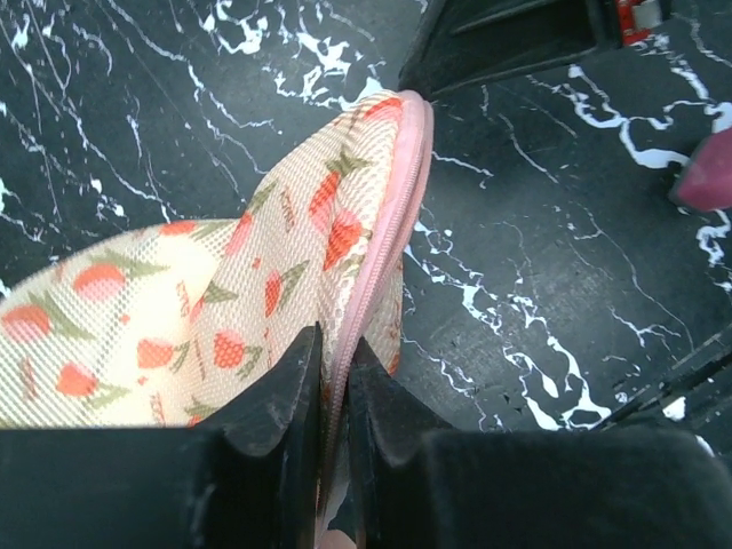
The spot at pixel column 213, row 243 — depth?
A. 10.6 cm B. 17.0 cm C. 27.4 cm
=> C
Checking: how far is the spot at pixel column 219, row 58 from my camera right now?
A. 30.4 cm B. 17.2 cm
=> A
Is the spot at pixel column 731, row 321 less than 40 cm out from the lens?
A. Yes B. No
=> A
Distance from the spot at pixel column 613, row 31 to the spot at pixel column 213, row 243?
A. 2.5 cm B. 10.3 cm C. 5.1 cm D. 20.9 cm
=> D
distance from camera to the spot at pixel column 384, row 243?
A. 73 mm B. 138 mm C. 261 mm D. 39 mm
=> B
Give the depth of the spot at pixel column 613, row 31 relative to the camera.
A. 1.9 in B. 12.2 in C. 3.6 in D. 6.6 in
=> D
